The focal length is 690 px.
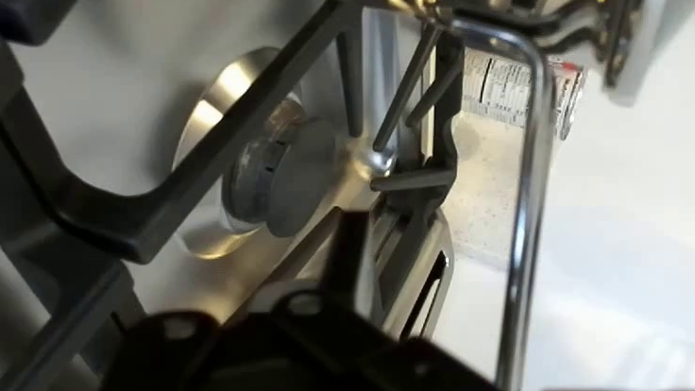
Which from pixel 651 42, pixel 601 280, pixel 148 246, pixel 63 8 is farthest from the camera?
pixel 601 280

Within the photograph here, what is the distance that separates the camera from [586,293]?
0.564 meters

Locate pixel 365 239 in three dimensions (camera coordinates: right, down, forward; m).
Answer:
(0.004, 0.009, 0.144)

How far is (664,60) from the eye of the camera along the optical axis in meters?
0.726

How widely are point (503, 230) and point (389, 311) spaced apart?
0.555ft

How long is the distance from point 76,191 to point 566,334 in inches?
17.29

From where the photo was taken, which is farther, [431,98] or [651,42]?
[431,98]

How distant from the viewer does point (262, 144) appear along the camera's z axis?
339 mm

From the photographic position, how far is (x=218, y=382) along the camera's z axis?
11.1cm

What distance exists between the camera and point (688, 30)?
75.3cm

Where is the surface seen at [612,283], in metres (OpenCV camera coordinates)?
(0.223, 0.075, 0.567)

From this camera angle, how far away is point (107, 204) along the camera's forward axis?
0.198 m

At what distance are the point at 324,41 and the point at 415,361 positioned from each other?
0.599ft

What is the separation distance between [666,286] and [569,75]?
201 mm

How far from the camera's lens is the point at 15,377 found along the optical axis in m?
0.175

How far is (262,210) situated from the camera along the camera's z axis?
0.347 meters

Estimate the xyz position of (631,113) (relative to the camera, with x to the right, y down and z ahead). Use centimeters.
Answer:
(29.2, -8.4, 68.3)

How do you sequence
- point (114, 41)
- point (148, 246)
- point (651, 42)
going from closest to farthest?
point (651, 42) < point (148, 246) < point (114, 41)

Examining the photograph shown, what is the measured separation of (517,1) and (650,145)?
596 mm

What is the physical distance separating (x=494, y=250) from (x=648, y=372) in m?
0.153

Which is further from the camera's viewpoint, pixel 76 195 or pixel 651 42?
pixel 76 195

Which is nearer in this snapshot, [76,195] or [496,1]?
[496,1]

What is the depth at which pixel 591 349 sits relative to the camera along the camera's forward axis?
1.754 feet
